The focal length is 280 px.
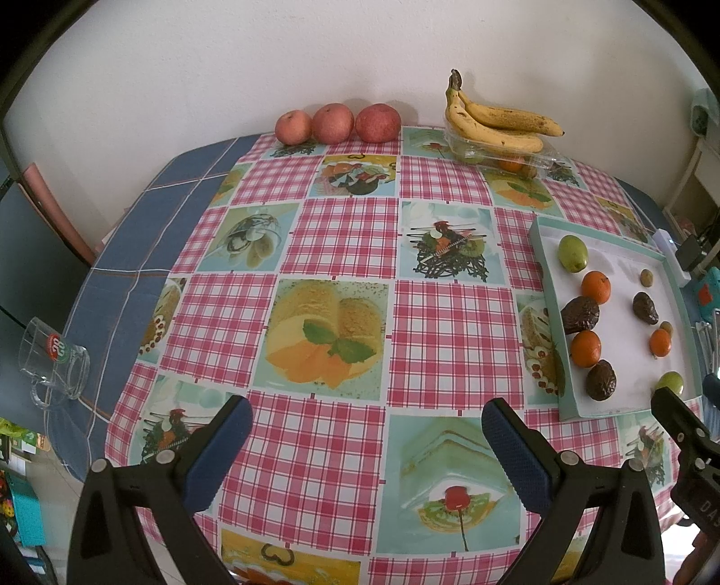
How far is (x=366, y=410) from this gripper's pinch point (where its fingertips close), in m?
0.09

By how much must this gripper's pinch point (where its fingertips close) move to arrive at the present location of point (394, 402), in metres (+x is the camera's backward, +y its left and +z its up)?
(-0.084, -0.024, -0.034)

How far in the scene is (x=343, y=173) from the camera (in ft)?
1.17

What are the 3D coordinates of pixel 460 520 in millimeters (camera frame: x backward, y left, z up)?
(-163, -74, -158)

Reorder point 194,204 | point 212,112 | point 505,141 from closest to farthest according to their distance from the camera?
point 505,141, point 194,204, point 212,112

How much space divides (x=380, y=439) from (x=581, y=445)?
0.623ft

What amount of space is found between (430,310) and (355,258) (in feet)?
0.31

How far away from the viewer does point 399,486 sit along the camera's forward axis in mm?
181

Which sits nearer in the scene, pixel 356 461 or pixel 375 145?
pixel 356 461

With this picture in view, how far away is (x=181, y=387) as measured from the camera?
0.23m

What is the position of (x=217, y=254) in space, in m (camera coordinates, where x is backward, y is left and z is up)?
(-0.303, 0.183, 0.077)

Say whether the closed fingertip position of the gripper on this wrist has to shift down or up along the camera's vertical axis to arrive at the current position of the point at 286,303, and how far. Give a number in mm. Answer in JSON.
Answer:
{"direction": "up", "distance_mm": 47}

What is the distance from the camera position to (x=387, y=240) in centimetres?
29.5

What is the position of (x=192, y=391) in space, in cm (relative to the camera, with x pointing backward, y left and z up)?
(-22.4, 16.7, -7.3)

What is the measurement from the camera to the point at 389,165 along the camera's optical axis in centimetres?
36.0

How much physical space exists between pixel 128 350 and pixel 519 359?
0.43 metres

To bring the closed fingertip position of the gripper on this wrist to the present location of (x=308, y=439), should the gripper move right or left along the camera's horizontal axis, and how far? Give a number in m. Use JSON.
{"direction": "left", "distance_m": 0.045}

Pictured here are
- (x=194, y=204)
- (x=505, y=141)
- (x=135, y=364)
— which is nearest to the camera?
(x=135, y=364)

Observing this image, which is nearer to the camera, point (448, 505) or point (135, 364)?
point (448, 505)

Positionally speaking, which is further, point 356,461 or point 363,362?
point 363,362

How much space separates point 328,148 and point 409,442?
1.471ft

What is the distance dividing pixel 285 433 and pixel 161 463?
15.8 cm

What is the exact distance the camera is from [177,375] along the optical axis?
233 mm

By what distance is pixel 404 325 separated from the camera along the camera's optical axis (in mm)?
246

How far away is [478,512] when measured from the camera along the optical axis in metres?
0.16

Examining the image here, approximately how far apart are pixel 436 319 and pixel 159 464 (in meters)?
0.23

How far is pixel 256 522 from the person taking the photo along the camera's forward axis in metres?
0.17
